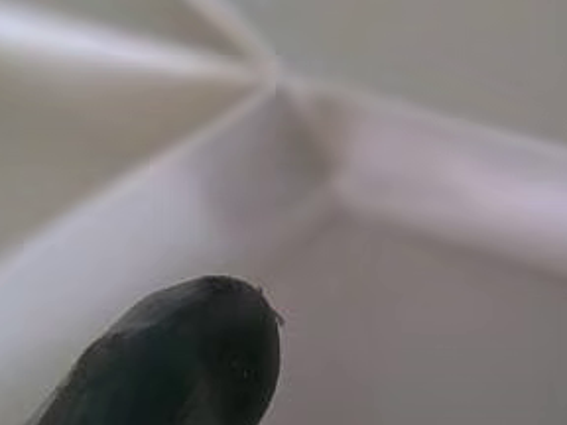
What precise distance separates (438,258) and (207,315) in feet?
0.121

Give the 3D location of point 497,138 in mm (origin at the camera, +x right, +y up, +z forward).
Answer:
(26, 9, 96)

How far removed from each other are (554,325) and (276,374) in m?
0.037

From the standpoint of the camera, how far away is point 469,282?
4.20 inches

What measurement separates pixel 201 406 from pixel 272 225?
0.039 meters

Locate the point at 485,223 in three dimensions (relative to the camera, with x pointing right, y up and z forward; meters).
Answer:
(0.027, -0.001, 0.104)

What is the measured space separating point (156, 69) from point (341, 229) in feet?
0.106

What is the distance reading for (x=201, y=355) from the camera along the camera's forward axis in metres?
0.079

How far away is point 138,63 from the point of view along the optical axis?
0.365 ft

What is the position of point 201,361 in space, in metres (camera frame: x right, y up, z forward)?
(-0.008, -0.015, 0.079)

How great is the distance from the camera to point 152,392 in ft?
0.229

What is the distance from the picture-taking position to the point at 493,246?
4.18 inches

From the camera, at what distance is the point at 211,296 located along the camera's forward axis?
91mm

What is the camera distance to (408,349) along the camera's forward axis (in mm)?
105

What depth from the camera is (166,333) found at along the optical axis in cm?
7.8

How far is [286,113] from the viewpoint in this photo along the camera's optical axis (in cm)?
10.6
